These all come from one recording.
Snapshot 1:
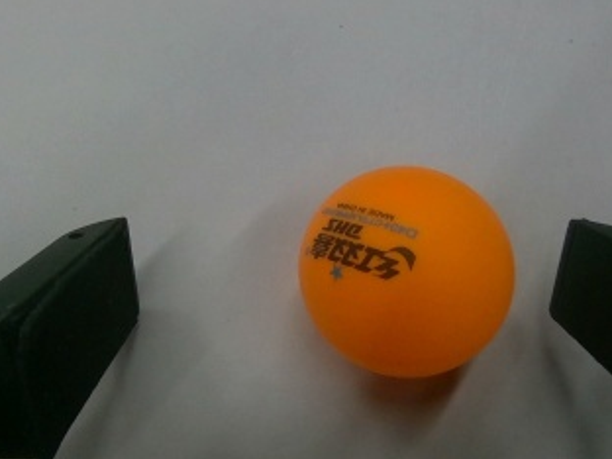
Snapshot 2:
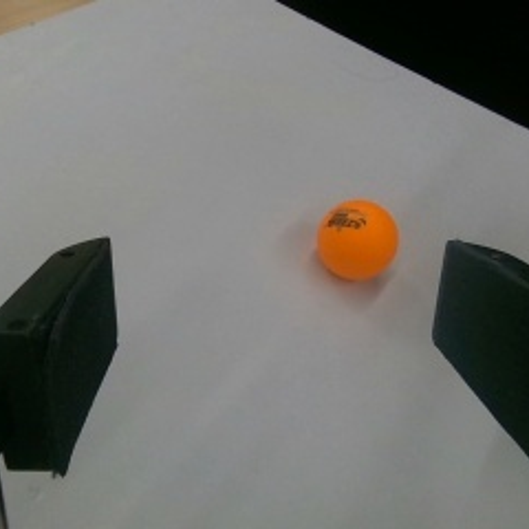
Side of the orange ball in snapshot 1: right.
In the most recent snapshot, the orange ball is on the right.
